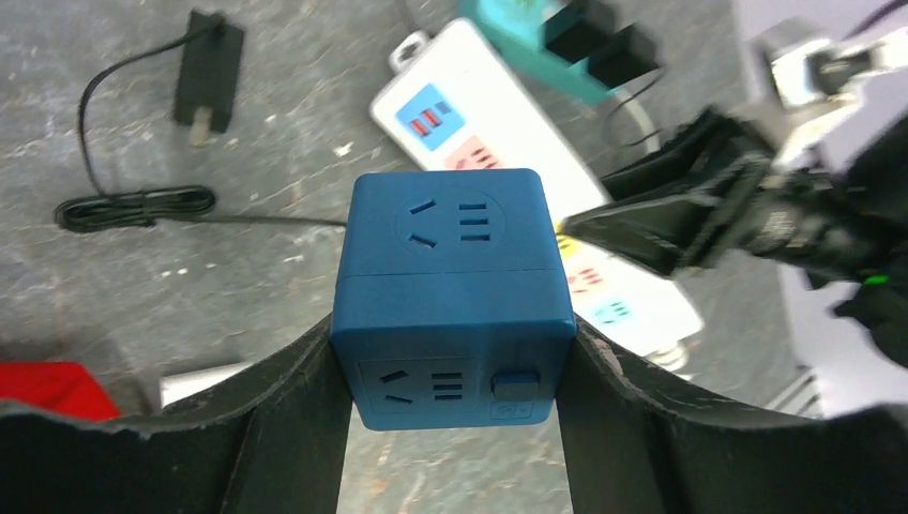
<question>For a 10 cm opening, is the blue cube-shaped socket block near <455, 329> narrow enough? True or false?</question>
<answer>True</answer>
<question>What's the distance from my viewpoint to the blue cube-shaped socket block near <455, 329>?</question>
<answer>That's 11.0 cm.</answer>
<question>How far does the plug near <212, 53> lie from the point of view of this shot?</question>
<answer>22.7 cm.</answer>
